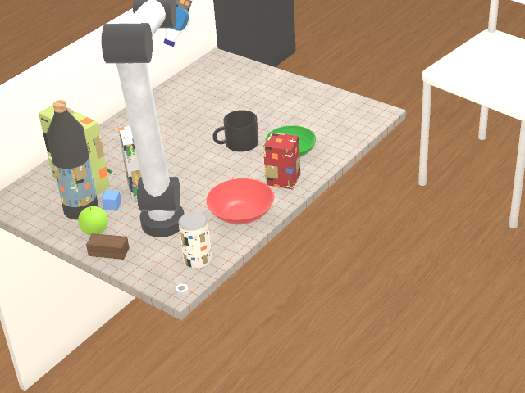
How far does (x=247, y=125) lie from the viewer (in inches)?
107.77

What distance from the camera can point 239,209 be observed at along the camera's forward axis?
248.5 cm

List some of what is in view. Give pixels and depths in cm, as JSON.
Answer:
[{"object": "mug", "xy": [239, 131], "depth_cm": 264.9}, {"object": "bowl", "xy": [239, 201], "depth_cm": 250.9}]

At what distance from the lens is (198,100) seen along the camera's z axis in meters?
2.909

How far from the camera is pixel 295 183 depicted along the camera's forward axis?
2561mm

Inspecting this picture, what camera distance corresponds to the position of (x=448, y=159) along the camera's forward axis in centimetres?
376.9

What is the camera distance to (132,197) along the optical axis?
99.39 inches

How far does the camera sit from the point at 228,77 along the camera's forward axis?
9.851 ft

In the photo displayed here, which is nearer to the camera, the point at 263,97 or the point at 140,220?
the point at 140,220

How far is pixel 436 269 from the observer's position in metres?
3.284

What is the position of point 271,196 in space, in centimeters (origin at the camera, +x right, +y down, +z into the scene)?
(2.1, 0.1, 246.1)

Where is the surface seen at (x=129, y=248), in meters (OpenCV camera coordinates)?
(-0.316, 0.123, 2.394)

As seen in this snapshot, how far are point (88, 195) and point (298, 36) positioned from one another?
2323mm

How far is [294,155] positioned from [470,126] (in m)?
1.609

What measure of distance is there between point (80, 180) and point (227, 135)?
44.3cm

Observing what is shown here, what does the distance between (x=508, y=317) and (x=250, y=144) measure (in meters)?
1.021

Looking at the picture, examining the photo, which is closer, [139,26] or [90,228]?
[139,26]

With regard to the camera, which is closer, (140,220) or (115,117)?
(140,220)
